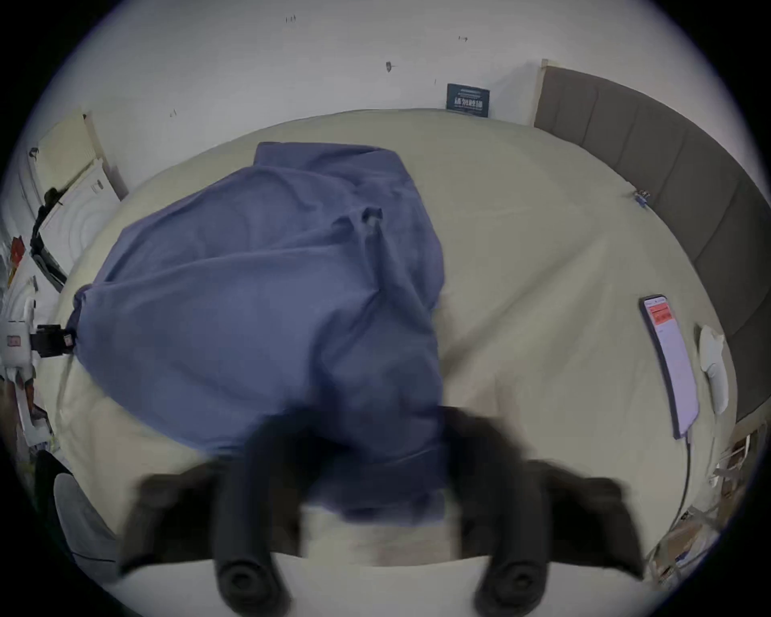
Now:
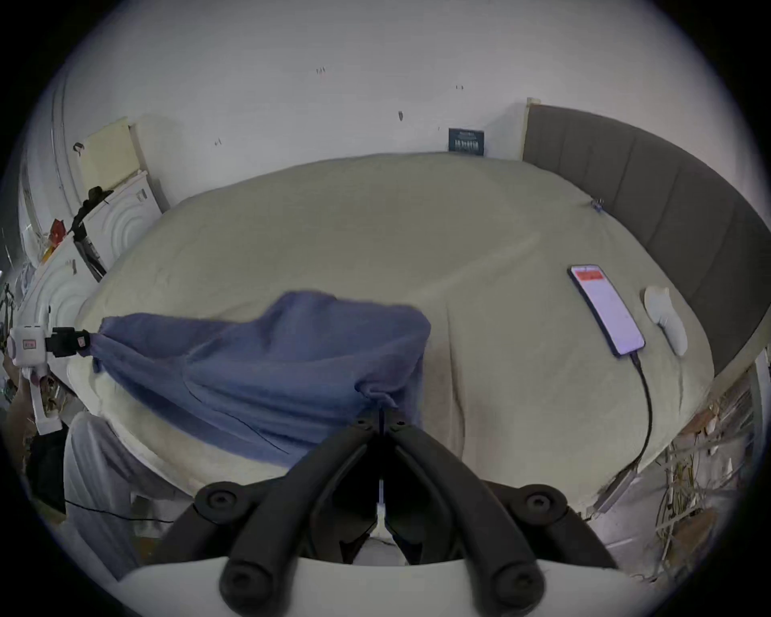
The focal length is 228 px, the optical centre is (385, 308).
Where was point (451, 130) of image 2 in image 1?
[450, 86]
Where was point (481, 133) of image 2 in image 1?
[486, 91]
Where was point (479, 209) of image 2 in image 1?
[510, 189]
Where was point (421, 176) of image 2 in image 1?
[418, 135]
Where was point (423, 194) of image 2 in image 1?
[422, 159]
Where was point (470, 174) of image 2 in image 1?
[482, 136]
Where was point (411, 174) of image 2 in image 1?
[403, 132]
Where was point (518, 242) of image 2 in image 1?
[576, 254]
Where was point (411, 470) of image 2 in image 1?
on the gripper
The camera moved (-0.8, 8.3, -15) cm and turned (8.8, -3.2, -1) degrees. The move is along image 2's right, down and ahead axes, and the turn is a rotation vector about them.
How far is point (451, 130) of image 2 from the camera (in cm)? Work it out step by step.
Match in image 1: (450, 86)
Lens distortion: too large to triangulate
Estimated depth ~ 82.3 cm
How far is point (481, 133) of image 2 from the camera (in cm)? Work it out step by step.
Match in image 1: (486, 91)
Lens distortion: too large to triangulate
Estimated depth ~ 81.2 cm
